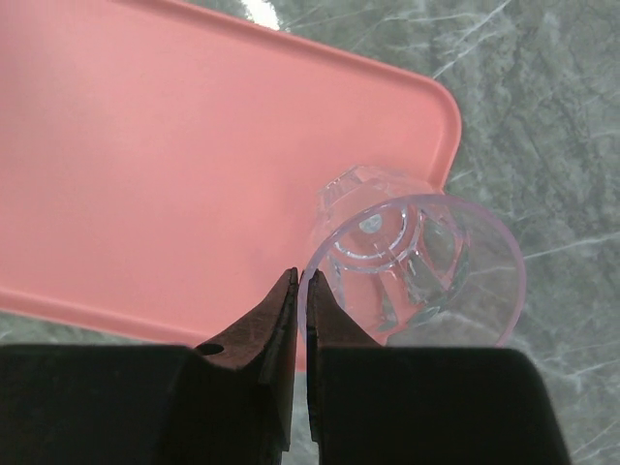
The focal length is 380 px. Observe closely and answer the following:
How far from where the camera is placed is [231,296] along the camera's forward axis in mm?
276

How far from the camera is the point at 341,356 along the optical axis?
33 millimetres

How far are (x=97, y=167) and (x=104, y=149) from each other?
0.50 inches

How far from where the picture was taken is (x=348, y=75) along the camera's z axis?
0.770 ft

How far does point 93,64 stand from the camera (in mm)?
226

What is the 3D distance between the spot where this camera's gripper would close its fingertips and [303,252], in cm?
11.9

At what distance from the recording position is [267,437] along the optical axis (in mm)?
70

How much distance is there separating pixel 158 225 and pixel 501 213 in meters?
0.239

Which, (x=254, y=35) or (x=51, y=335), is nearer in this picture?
(x=254, y=35)

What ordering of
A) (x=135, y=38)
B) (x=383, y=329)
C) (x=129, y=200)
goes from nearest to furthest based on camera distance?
(x=383, y=329) < (x=135, y=38) < (x=129, y=200)

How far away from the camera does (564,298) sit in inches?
11.55

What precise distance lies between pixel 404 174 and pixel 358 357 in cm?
23.0

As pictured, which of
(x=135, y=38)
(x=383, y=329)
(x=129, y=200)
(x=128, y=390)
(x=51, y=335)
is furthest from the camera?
(x=51, y=335)

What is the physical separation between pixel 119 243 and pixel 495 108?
0.268m

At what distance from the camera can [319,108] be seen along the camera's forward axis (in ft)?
0.787

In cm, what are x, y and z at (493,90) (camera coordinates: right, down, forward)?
(11.4, -9.0, 24.4)

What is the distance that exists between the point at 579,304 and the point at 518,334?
0.171ft

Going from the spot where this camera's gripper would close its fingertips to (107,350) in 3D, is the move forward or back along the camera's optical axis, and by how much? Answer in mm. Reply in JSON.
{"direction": "back", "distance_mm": 115}

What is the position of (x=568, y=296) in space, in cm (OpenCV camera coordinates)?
(19.5, 5.1, 29.3)

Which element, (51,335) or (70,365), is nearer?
(70,365)

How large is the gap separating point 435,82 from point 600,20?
11.2 cm

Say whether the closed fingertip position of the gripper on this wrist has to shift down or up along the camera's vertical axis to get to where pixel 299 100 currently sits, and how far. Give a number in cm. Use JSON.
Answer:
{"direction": "up", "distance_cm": 10.0}

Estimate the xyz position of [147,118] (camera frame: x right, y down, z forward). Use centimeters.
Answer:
(-10.6, -7.0, 23.7)

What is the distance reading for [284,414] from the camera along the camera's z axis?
3.37 inches

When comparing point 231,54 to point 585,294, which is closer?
point 231,54

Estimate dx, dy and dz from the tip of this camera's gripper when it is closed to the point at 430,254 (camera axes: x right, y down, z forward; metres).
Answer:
(0.070, -0.005, 0.069)

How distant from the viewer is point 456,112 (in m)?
0.235
